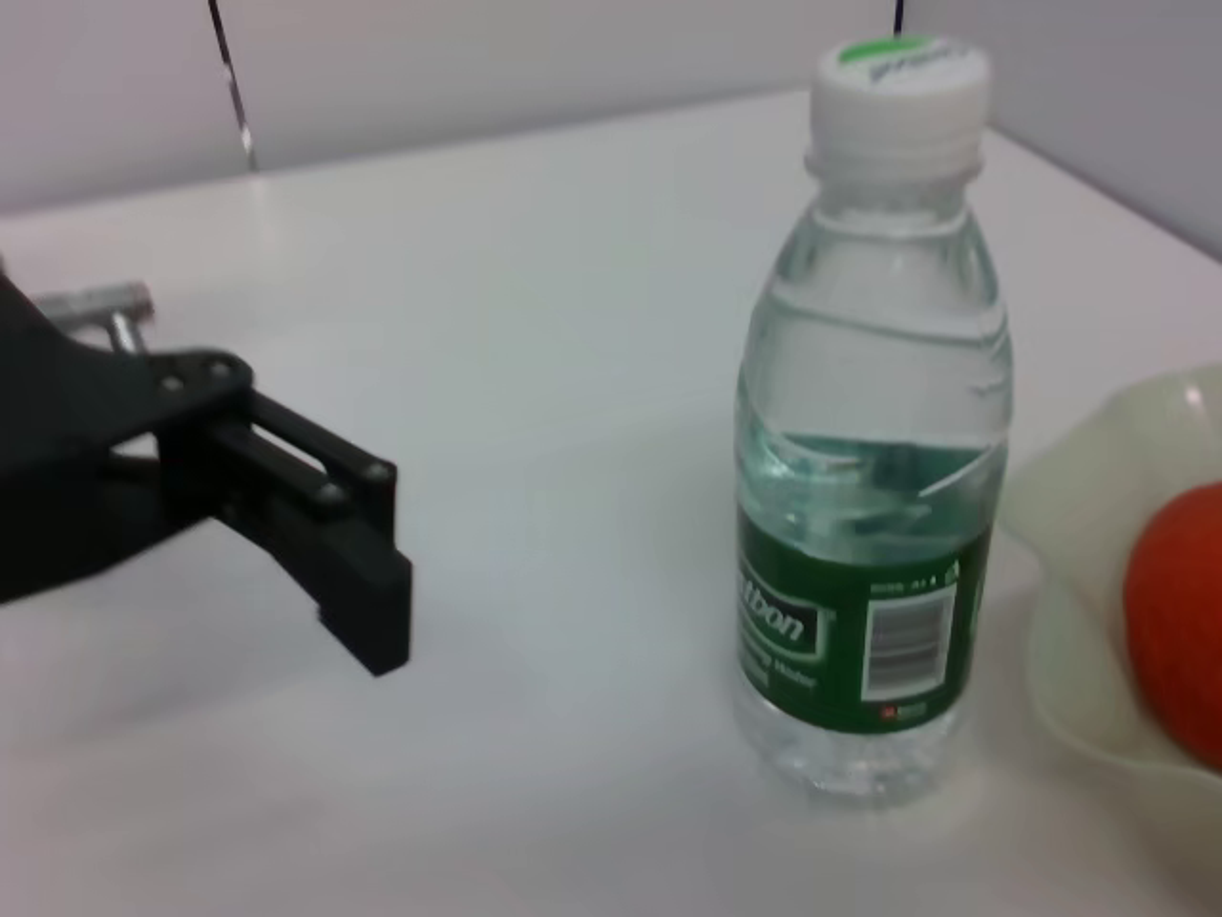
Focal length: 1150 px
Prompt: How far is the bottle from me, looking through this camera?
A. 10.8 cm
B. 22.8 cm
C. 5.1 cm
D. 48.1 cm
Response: B.

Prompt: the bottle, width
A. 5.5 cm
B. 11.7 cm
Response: A.

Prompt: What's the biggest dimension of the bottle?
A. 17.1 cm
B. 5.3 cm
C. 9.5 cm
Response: A.

